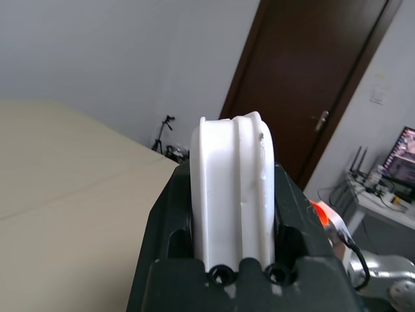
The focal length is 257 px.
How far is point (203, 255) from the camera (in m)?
0.082
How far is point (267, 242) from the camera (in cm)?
8.0
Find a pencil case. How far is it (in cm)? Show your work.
Pixel: (232, 163)
Edge pixels: (191, 194), (274, 190)
Apparent size = √((274 − 191)² + (194 − 190)²) = 83 px
Real size ≈ 2.7 cm
Distance from the camera = focal length × real size / apparent size = 257 × 2.7 / 83 = 8.4 cm
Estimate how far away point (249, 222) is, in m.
0.082
